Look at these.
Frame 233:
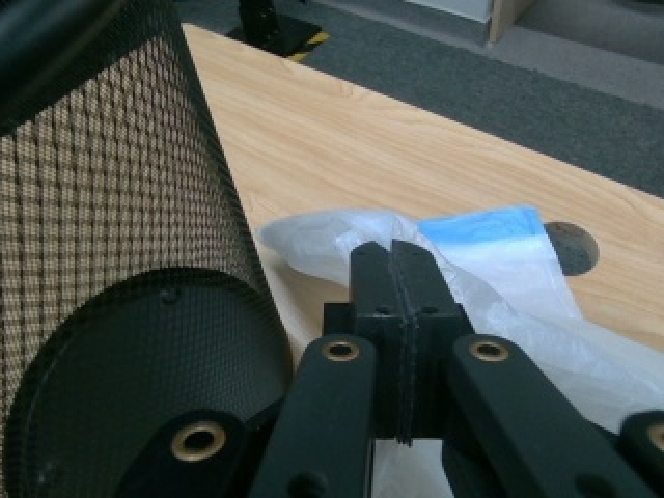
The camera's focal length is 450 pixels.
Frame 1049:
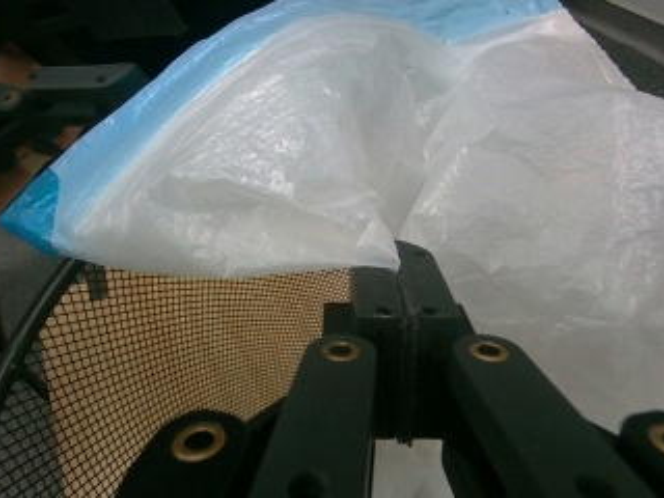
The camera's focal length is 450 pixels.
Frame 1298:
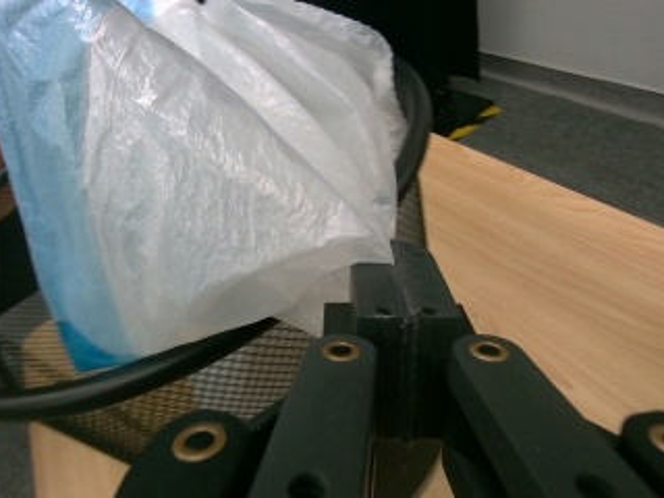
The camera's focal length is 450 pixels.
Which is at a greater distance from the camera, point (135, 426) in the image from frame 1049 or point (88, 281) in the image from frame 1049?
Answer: point (88, 281) in the image from frame 1049
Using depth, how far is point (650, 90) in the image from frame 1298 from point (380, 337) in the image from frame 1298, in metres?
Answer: approx. 1.677 meters
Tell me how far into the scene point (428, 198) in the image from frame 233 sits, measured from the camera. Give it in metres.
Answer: approx. 0.380 meters
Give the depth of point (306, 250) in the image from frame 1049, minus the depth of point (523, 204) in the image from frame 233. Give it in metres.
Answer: -0.261 meters
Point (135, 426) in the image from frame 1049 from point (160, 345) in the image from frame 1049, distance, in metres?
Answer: approx. 0.077 meters
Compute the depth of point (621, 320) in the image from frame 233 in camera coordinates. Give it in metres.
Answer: approx. 0.298 meters
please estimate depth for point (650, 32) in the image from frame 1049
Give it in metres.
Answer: approx. 1.349 meters
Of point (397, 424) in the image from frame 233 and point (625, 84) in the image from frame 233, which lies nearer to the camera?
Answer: point (397, 424) in the image from frame 233
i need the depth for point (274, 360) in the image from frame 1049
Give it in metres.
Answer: approx. 0.421 meters
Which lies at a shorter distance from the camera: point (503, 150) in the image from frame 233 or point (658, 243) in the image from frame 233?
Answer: point (658, 243) in the image from frame 233
